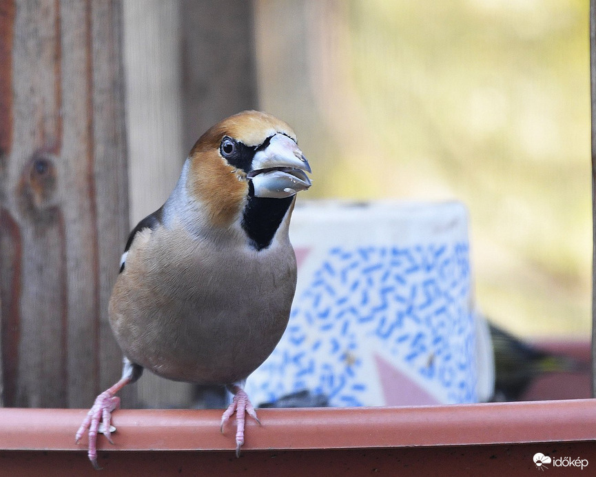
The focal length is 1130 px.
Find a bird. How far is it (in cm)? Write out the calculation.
Location: (210, 270)
Endpoints: (97, 466), (273, 118)
Size in pixels = √((273 - 97)² + (466 - 118)²) = 390 px
Physical size ≈ 12.7 cm
Distance = focal length × physical size / size in pixels = 1130 × 12.7 / 390 = 36.8 cm
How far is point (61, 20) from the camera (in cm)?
39.4
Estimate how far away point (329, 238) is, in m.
0.429
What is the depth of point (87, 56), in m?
0.399
